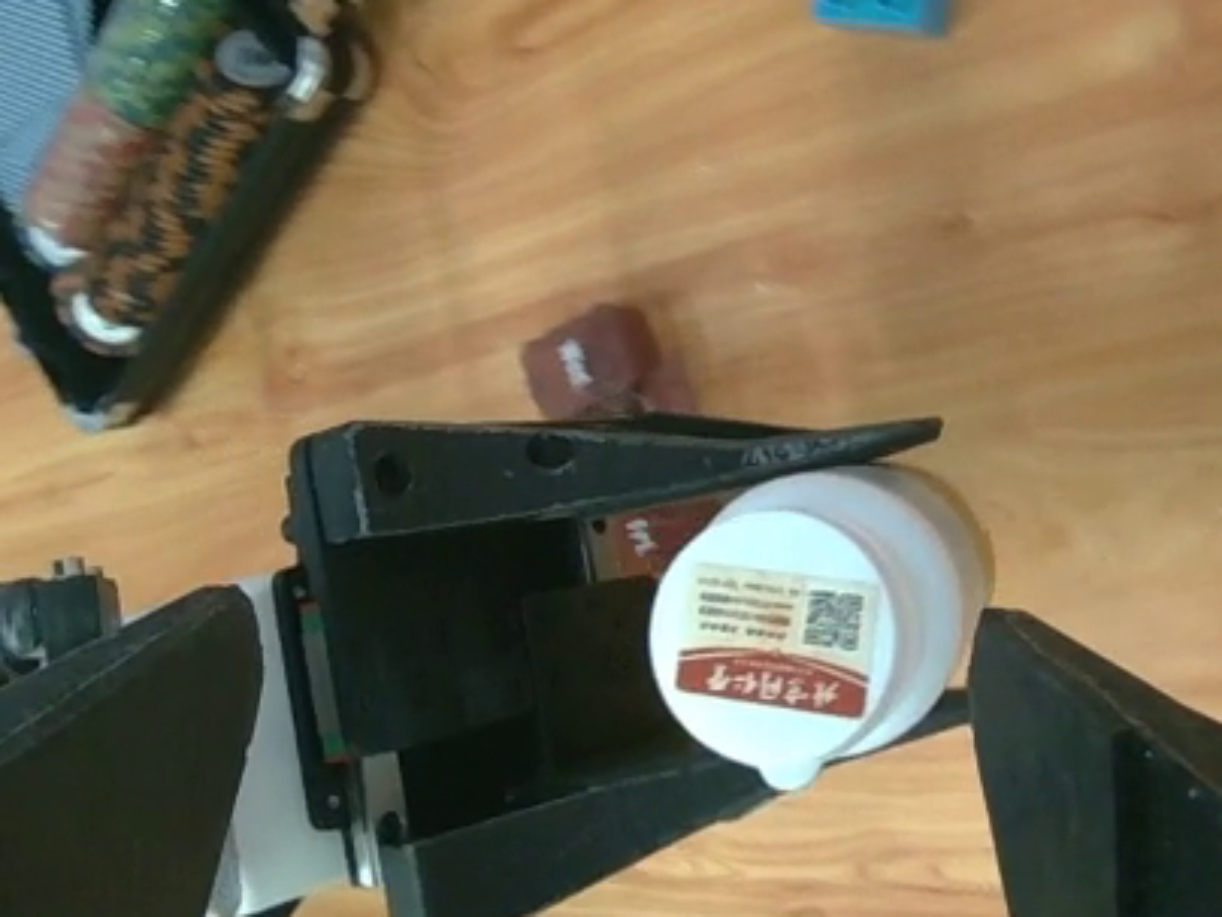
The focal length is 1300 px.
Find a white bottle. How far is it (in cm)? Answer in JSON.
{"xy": [818, 606], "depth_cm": 19.5}
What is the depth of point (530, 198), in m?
0.439
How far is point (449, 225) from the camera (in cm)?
46.0
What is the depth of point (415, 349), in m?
0.477
